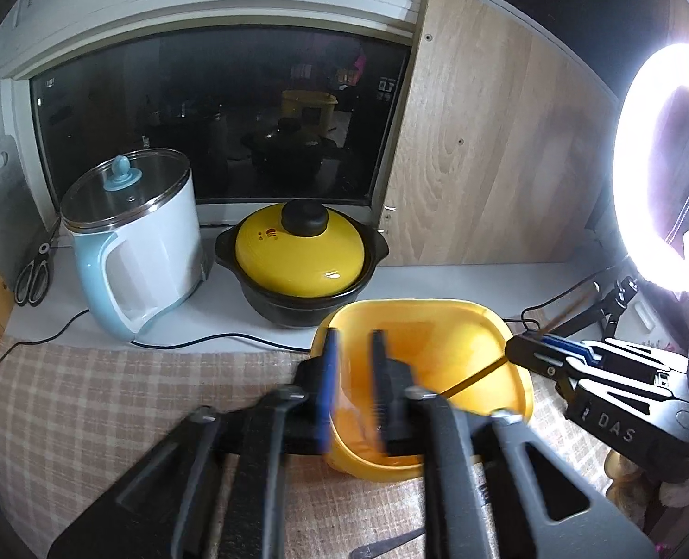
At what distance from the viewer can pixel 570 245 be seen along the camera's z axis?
524mm

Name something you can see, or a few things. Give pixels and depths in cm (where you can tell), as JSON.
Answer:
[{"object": "yellow plastic tub", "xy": [443, 324], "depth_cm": 21.2}, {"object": "bright ring light", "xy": [643, 172]}, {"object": "white-and-blue electric kettle", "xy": [132, 245], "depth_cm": 21.0}]

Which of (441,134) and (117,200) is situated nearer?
(117,200)

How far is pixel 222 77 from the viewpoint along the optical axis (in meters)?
0.284

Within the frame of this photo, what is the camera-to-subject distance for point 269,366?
285 millimetres

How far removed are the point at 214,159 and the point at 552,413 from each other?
612mm

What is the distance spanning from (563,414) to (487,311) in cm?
26.8

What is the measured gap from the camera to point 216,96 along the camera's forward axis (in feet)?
0.998

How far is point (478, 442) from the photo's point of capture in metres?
0.063

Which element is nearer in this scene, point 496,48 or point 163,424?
point 163,424

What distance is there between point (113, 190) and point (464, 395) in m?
0.376

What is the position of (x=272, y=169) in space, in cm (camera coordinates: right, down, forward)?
(-11.4, -17.1, 41.3)

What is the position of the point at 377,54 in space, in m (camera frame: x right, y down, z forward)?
(0.044, -0.308, 0.301)

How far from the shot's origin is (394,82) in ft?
1.107

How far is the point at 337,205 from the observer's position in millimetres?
477

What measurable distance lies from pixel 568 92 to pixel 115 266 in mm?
645

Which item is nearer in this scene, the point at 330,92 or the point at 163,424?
the point at 163,424

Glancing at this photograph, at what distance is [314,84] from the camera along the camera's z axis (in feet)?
1.064
